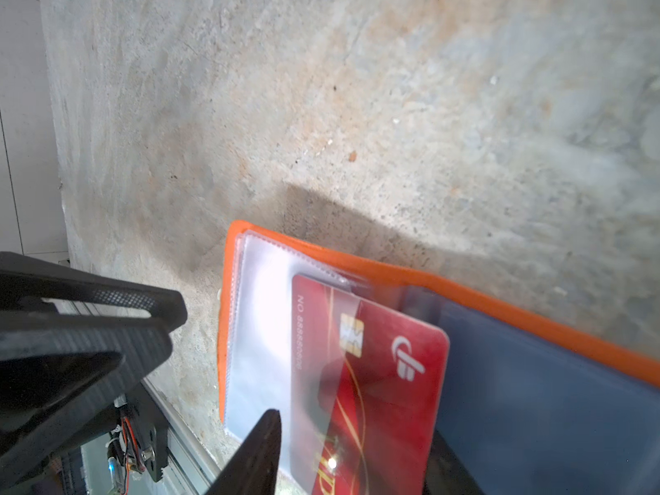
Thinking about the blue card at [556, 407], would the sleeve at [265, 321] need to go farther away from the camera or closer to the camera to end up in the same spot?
Closer

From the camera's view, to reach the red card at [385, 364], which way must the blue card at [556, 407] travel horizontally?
Left

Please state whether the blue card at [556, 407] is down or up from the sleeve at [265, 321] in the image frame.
Down

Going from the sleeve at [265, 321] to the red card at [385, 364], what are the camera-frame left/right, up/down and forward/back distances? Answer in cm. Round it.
4 cm right; 1 cm down; 3 cm back

